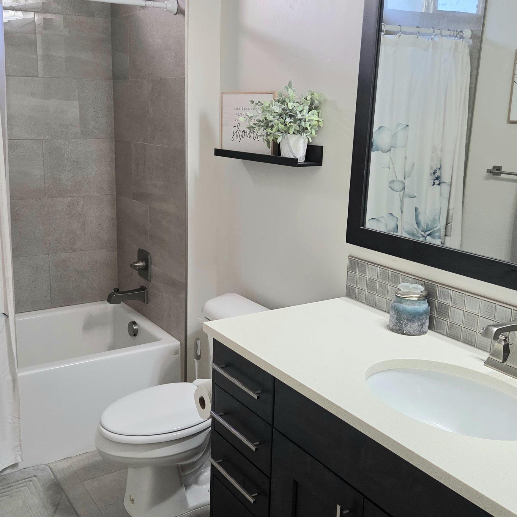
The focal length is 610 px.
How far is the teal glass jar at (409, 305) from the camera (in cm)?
173.7
